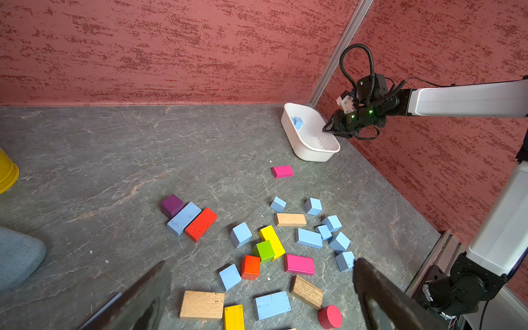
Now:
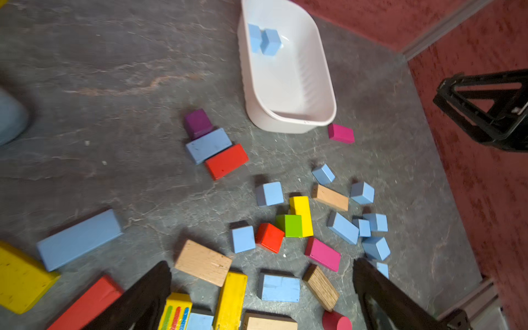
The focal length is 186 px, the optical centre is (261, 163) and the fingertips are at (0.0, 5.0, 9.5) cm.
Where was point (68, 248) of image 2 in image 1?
out of view
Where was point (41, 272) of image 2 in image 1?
out of view
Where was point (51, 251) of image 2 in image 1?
out of view
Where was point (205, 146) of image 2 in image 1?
[181, 219]
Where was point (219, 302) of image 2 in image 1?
out of view
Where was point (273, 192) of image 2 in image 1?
[241, 230]
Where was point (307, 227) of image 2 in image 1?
[278, 247]
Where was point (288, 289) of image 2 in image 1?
[279, 302]
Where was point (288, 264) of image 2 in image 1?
[274, 284]
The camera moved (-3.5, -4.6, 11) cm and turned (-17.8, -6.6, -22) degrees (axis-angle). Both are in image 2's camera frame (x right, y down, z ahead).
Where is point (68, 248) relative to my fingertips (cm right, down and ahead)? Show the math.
Match in image 1: out of view, so can't triangulate
Depth ~ 18.1 cm
Right of the camera ~ -18.9 cm
Down from the camera ~ 7.8 cm
From the fingertips = (right, down, depth) - fingertips = (-18.9, 7.8, 18.1) - (0.0, 5.0, 9.5) = (-18.9, 2.8, 8.6) cm
Would closing now pinch that exact spot? no
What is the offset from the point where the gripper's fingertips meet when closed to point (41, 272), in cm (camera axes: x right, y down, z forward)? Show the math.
Match in image 1: out of view, so can't triangulate
Depth ~ 17.0 cm
Right of the camera ~ -20.3 cm
Down from the camera ~ 9.4 cm
From the fingertips = (right, down, depth) - fingertips = (-20.3, 9.4, 17.0) - (0.0, 5.0, 9.5) = (-20.3, 4.4, 7.5) cm
Would closing now pinch that exact spot? no
